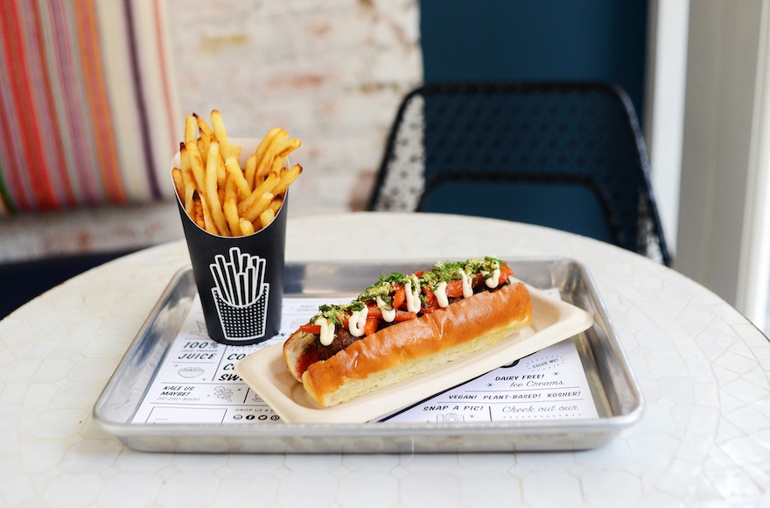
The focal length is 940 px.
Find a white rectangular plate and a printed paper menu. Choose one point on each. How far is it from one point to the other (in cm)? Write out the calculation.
White rectangular plate: at (414, 387), depth: about 55.4 cm
Printed paper menu: at (471, 400), depth: about 57.0 cm
Difference in the image plane: about 3.6 cm
Depth difference = 57.0 - 55.4 = 1.6 cm
Total distance = sqrt(difference in the image plane^2 + depth difference^2) = sqrt(3.6^2 + 1.6^2) = 3.9 cm
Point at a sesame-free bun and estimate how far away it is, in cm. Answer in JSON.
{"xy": [409, 346], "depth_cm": 58.6}
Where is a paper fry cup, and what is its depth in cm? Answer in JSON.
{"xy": [238, 274], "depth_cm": 64.8}
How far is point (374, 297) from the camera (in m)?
0.618
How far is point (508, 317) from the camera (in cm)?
63.0
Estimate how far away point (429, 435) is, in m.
0.514
